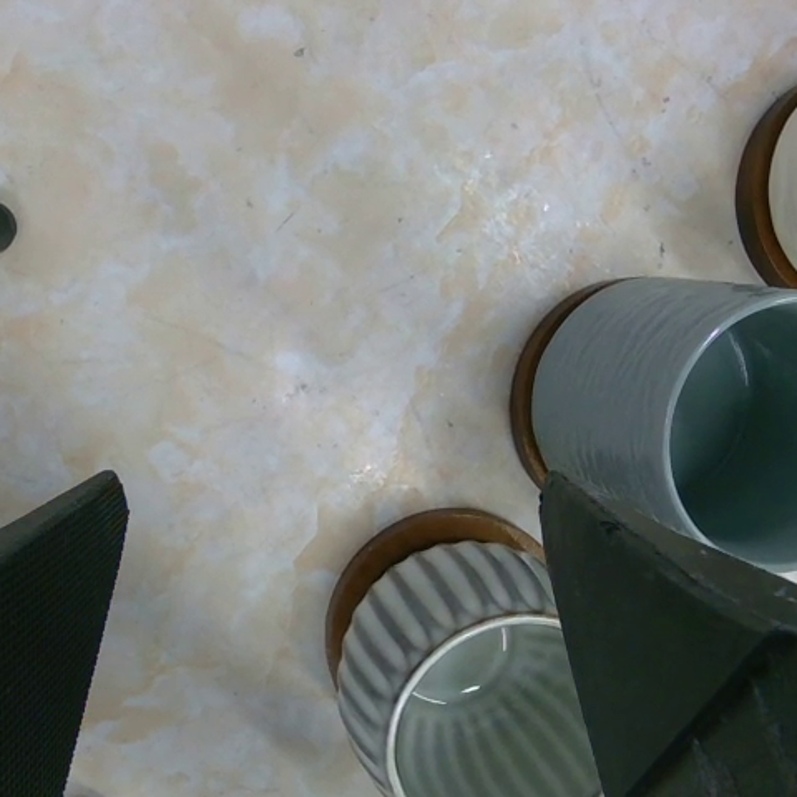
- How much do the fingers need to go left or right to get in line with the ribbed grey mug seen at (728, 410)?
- 6.7 in right
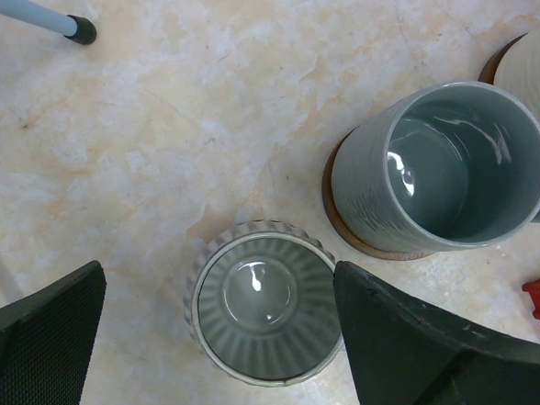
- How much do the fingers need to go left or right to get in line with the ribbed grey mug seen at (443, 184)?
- 6.5 in right
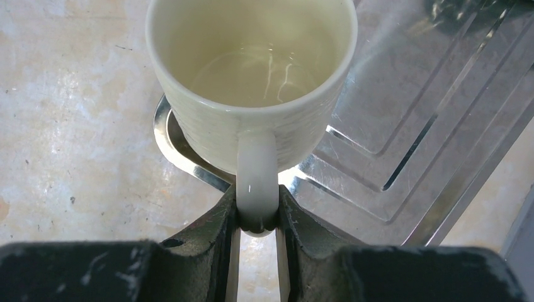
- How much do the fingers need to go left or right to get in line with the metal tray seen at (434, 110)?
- 5.7 in right
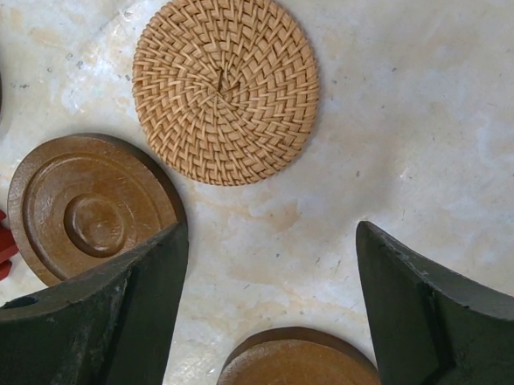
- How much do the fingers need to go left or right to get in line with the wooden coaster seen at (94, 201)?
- 4.1 in left
